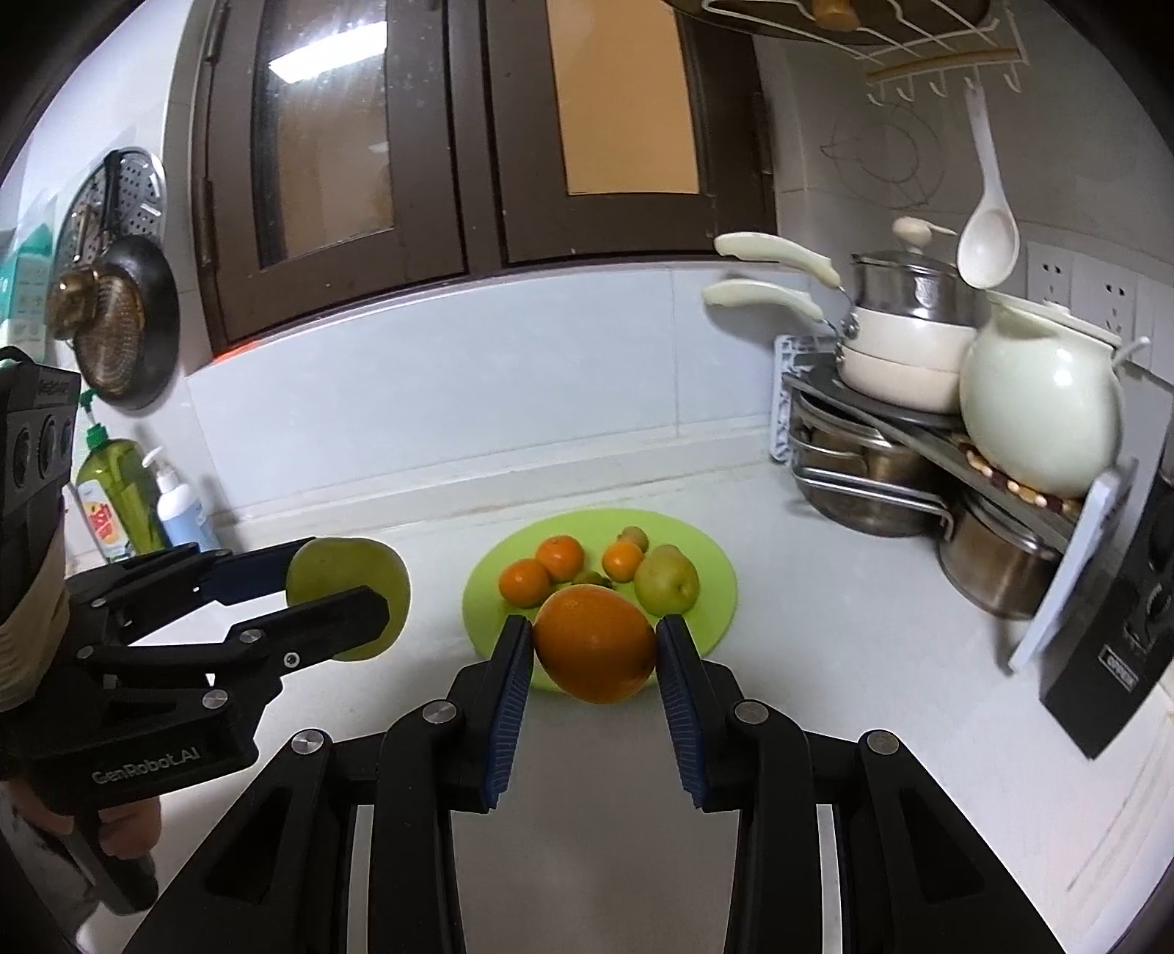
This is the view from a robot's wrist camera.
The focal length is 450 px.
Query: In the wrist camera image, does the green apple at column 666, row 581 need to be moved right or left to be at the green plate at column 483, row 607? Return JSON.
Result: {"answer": "left"}
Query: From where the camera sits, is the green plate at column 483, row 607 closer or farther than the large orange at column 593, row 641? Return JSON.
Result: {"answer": "farther"}
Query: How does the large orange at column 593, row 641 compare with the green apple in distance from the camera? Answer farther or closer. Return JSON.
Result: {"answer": "closer"}
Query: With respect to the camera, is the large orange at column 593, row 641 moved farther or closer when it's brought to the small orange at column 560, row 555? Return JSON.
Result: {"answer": "farther"}
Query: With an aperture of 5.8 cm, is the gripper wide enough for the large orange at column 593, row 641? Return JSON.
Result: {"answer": true}
